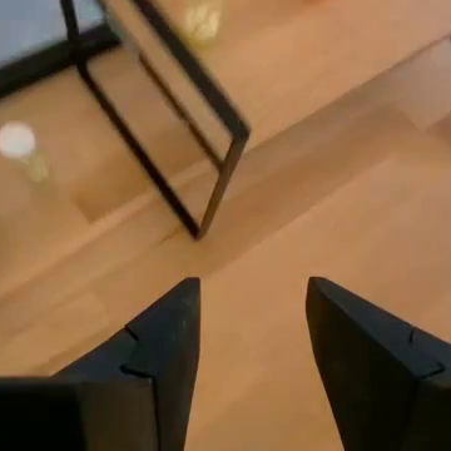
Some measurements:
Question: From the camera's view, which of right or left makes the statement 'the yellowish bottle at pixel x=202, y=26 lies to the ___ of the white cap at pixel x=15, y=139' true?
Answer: right

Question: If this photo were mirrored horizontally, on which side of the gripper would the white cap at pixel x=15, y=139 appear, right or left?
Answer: right

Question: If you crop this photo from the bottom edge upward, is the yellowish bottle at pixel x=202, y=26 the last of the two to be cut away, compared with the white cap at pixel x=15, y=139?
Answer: yes

